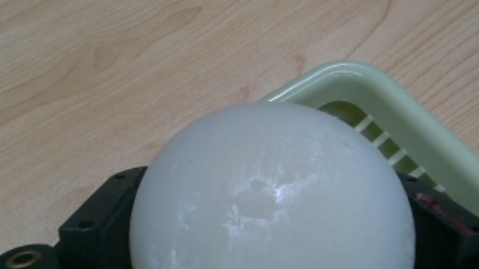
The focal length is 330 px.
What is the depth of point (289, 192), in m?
0.069
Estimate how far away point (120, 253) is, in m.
0.074
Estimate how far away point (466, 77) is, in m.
0.158
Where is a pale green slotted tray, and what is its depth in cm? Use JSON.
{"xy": [346, 89], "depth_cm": 12.2}
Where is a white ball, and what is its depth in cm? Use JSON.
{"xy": [274, 234], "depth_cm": 6.6}
